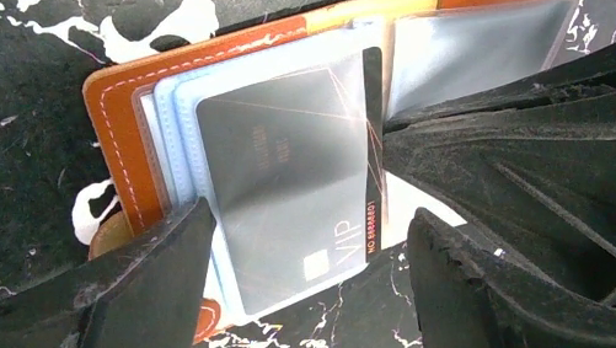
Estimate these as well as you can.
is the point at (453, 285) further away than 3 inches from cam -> Yep.
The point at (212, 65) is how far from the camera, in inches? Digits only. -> 5.1
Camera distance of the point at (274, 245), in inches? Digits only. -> 6.6
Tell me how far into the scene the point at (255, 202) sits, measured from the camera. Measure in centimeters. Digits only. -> 15.5
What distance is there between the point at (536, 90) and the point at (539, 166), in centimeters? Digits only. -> 2.2
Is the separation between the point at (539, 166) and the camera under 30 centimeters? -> Yep.
